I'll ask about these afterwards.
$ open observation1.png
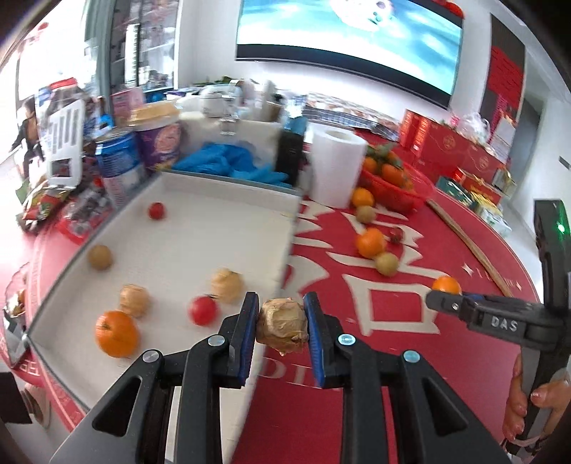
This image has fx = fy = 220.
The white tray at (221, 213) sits 267 millimeters from the camera.
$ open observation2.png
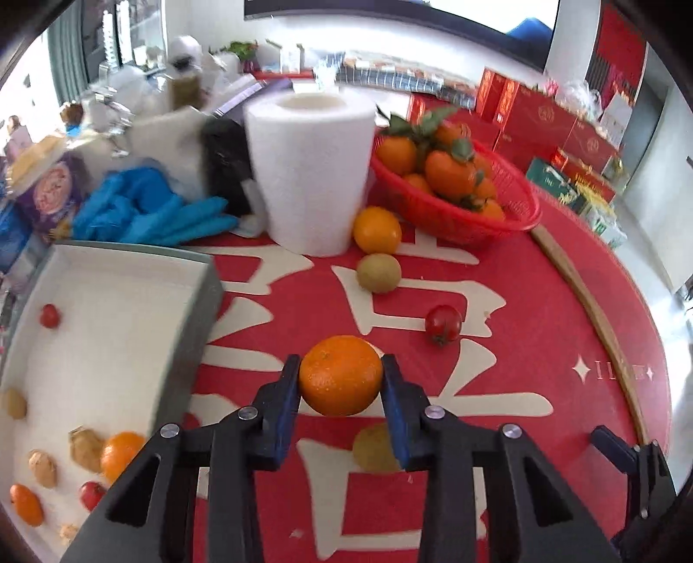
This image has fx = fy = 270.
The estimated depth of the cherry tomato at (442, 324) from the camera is 149 millimeters.
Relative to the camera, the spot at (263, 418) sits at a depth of 77 millimeters.
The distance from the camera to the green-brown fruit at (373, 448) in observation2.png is 105 millimeters.
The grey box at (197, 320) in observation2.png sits 129 millimeters from the camera.
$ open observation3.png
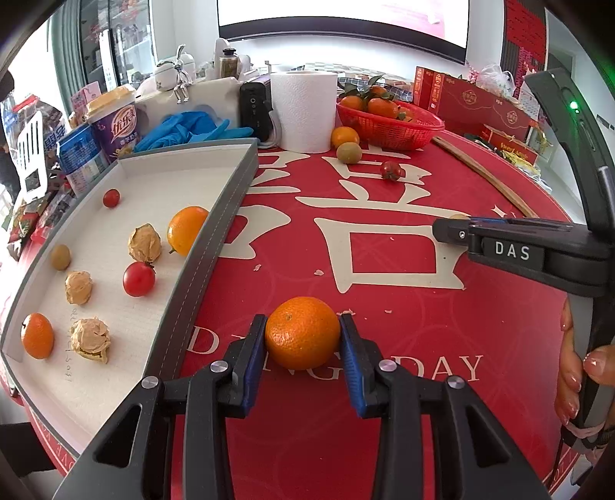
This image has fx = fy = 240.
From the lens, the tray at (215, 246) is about 151 millimeters away.
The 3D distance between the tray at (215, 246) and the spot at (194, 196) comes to 89 millimeters.
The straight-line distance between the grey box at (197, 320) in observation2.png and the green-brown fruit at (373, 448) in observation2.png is 110 millimeters.
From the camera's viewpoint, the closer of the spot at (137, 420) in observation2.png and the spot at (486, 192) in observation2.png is the spot at (137, 420) in observation2.png.
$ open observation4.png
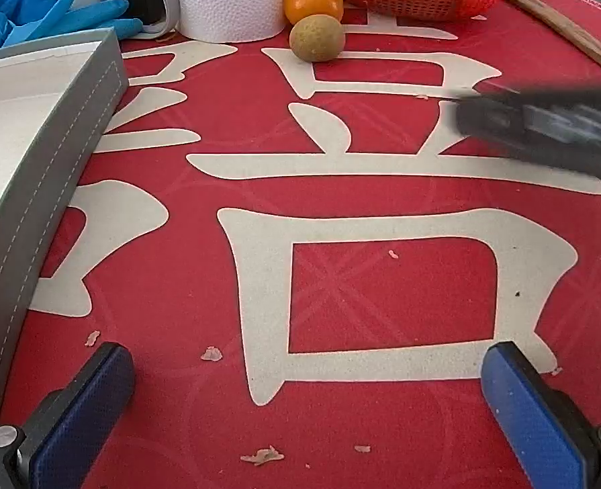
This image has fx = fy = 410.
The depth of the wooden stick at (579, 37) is 224 millimeters.
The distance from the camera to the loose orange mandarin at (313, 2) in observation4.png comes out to 195 millimeters.
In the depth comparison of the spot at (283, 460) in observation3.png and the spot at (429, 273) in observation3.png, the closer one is the spot at (283, 460) in observation3.png.
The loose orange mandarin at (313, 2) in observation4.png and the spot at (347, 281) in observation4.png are 157 millimeters apart.
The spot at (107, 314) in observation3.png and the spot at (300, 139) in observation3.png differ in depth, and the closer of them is the spot at (107, 314) in observation3.png.
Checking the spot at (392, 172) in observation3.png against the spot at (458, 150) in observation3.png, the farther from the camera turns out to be the spot at (458, 150) in observation3.png.
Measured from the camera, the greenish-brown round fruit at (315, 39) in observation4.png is 185 millimeters away.
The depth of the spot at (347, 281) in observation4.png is 129 millimeters.
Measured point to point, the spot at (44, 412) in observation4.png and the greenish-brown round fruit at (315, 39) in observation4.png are 188 millimeters apart.
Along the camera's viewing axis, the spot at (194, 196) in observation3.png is 206 millimeters out.
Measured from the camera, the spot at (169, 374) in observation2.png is 104 millimeters away.
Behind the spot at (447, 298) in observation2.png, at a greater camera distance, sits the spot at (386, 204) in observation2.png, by 46 millimeters.
